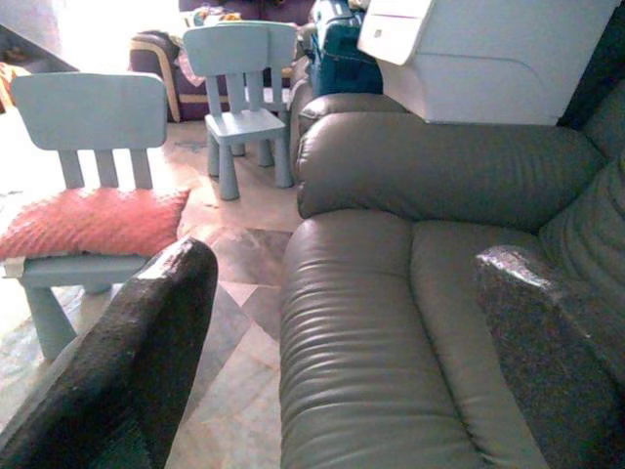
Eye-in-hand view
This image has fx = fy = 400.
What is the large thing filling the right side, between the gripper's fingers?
A leather sofa
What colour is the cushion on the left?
Red
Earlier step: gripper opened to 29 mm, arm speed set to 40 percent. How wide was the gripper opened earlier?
The gripper was opened to 29 mm.
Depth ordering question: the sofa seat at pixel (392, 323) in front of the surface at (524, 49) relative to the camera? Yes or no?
Yes.
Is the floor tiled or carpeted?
Tiled
